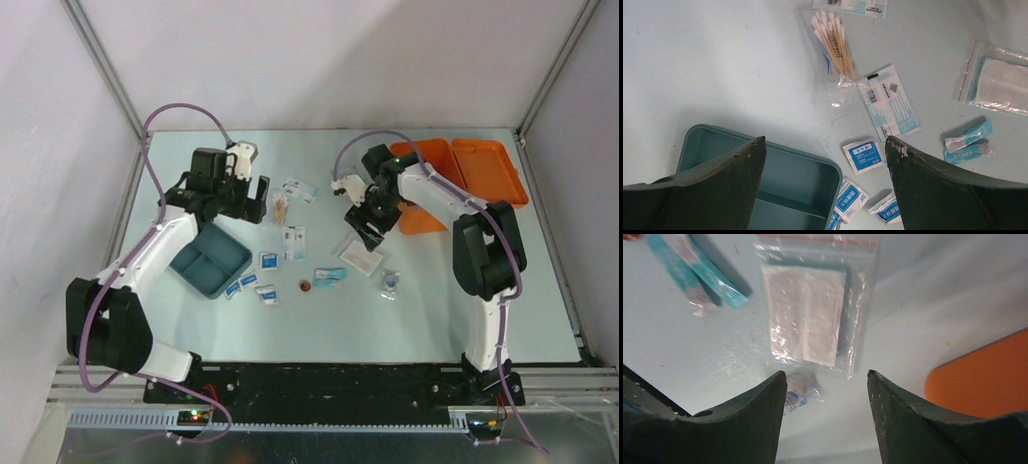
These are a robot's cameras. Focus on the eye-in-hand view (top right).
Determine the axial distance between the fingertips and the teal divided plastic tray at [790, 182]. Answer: 1.4 in more.
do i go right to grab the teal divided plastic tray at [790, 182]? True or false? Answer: False
